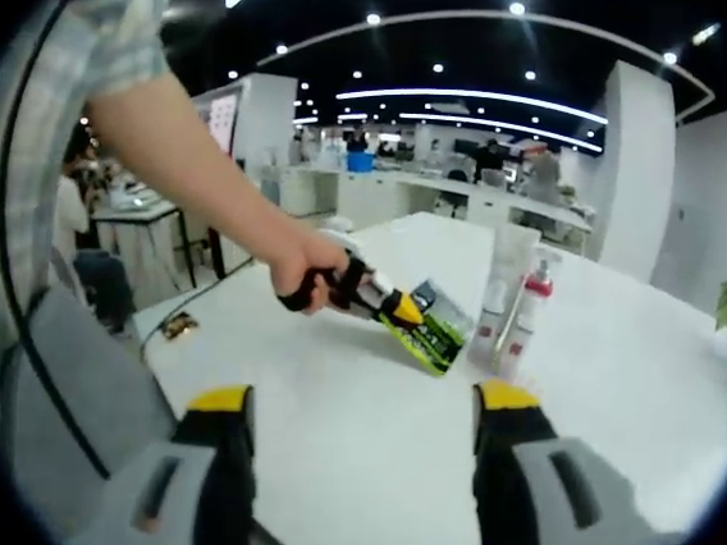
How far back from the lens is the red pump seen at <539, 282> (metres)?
0.268 metres
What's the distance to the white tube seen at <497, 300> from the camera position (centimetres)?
29.0 centimetres
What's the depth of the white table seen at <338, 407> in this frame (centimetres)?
26.0 centimetres
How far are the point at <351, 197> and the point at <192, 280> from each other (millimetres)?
2085 millimetres
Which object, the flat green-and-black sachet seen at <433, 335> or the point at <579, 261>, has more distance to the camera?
The point at <579, 261>
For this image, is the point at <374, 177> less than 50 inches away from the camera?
No
